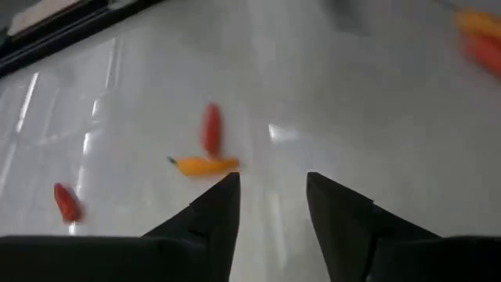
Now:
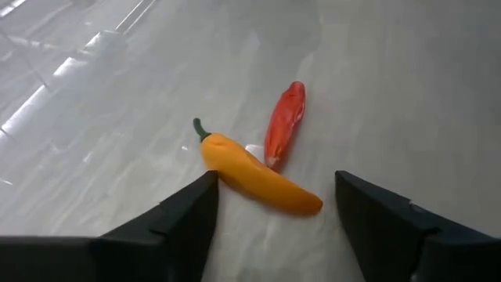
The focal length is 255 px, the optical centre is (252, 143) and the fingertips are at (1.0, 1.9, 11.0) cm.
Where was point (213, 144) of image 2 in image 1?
[184, 163]
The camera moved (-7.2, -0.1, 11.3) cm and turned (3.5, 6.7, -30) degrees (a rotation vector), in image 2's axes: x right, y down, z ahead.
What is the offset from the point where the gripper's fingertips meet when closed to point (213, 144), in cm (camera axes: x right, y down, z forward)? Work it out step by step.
Same point in image 1: (184, 163)
Lens distortion: small
With the camera's turn undone = (184, 163) rotated by (-3.5, -6.7, 30) degrees = (147, 133)
Disparity in x = 147 - 213 = -66 px
Pixels from centre = 147 - 252 = -105 px
Depth = (focal length · move right - pixels from centre · move ahead) / disparity = (255 · (-7.2) - (-105) · 11.3) / (-66) = (-1836 - (-1186.5)) / (-66) = -649.5 / (-66) = 9.8 cm
Right of the camera = (x - centre x) · depth / focal length = (213 - 252) · 9.8 / 255 = -1.5 cm
Down from the camera = (y - centre y) · depth / focal length = (144 - 143) · 9.8 / 255 = 0.0 cm
Offset = (right, down, depth) - fingertips = (-1.5, 0.0, 9.8) - (1.0, 1.9, 11.0) = (-2.5, -1.9, -1.2) cm
If I closed now, would that point be between the fingertips? no
